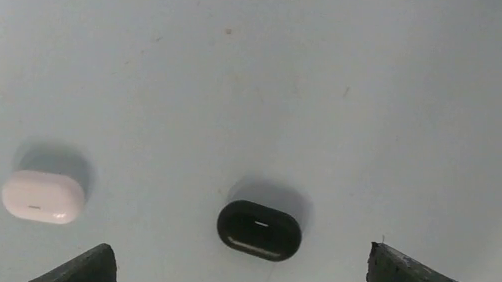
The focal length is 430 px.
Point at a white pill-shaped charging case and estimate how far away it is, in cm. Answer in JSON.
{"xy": [43, 196], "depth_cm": 35.3}
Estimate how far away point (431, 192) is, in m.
0.338
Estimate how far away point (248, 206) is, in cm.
33.5
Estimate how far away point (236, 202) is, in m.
0.340
